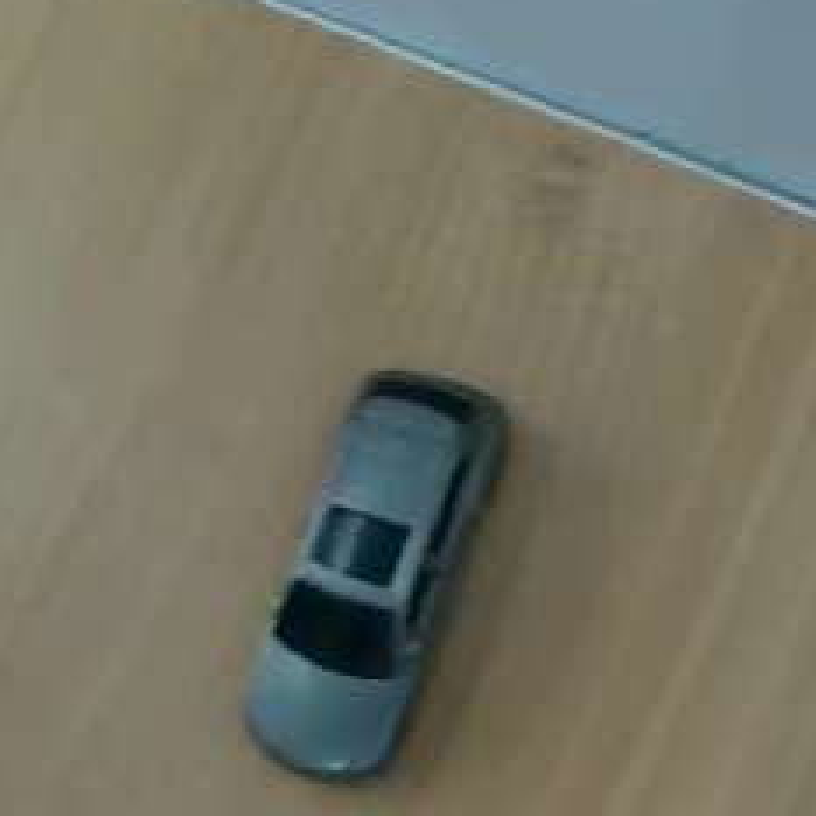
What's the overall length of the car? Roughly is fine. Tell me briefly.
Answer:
A ruler laid along the car would read about 6 centimetres.
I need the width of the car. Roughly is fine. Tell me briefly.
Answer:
In reality, the car is 2 centimetres wide.
